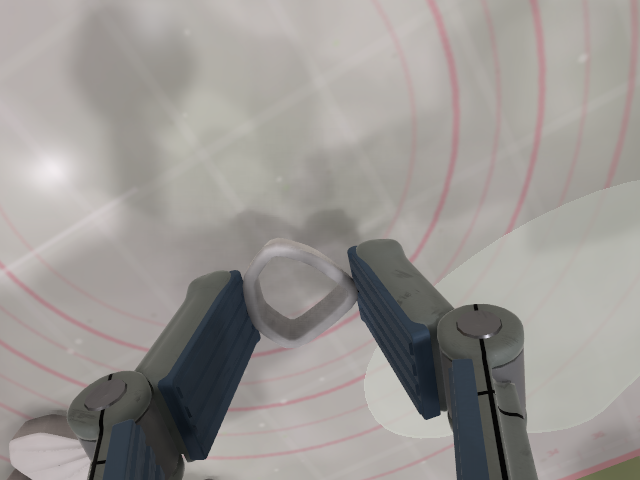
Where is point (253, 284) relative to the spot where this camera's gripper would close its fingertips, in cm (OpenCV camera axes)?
(-1.3, -0.7, 0.2)

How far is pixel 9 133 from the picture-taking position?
0.495 feet

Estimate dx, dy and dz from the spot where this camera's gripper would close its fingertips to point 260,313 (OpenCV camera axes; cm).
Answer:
(-1.1, 0.1, 0.6)

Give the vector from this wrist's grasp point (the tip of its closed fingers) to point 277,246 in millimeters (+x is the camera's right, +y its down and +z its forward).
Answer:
(-6, -17, -2)

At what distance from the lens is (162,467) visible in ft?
0.315

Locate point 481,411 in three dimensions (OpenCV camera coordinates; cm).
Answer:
(2.4, 2.5, 7.3)

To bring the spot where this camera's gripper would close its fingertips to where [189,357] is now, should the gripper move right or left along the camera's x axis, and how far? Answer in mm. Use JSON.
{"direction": "left", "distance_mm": 22}

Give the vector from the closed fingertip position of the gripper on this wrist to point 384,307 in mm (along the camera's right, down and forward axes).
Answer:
(18, -4, -21)

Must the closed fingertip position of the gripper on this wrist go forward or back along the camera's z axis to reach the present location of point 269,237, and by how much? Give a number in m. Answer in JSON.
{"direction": "forward", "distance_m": 0.043}

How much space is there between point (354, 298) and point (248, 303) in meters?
0.028

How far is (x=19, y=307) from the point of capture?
0.177m

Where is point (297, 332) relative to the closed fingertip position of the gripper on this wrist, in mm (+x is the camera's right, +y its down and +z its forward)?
(-2, 7, 12)

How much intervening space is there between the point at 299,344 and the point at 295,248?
29 mm

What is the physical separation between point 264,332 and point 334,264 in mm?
27

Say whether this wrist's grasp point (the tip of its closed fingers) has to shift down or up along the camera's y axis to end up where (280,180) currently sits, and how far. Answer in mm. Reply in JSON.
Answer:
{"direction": "up", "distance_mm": 38}

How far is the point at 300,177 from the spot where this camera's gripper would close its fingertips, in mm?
52

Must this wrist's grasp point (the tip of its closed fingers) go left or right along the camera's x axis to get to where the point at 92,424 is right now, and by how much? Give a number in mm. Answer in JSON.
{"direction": "left", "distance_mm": 35}

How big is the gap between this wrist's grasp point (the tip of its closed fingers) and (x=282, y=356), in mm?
70

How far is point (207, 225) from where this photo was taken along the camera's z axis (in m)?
0.166

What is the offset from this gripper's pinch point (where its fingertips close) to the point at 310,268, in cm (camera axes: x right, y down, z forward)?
(0.1, -0.9, 4.8)
